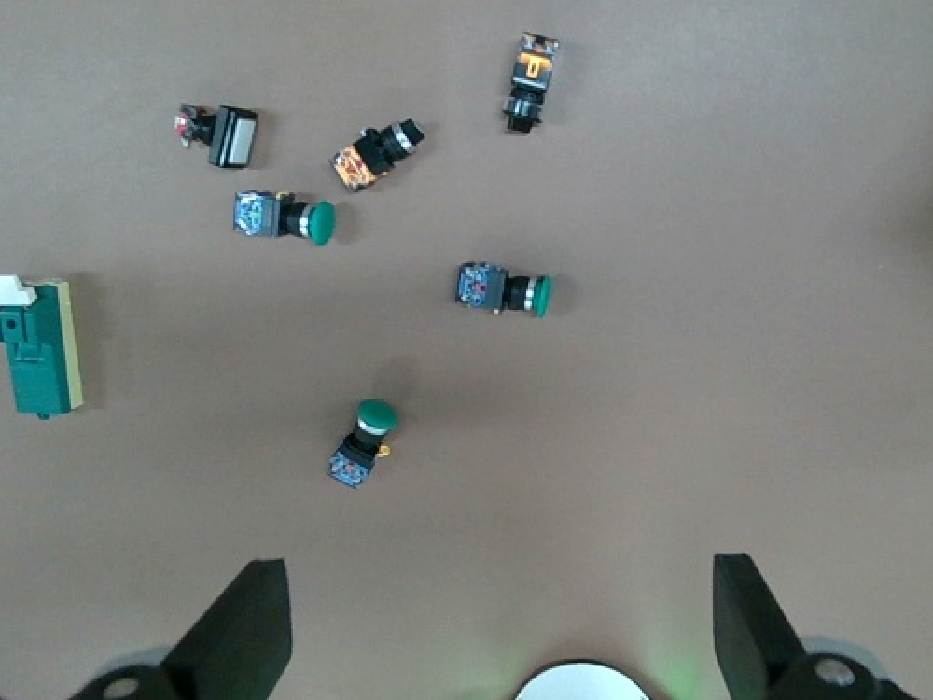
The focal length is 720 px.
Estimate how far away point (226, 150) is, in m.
0.595
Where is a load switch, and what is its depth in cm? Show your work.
Position in the image: (36, 348)
Edge pixels: (25, 281), (44, 416)
Span in the image = sqrt((44 - 25)^2 + (416 - 281)^2) = 136 px
Real span: about 12.4 cm
Depth = focal length * real span / span in the image = 720 * 12.4 / 136 = 65.6 cm
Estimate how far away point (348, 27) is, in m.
0.599
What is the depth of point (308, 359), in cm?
66.3
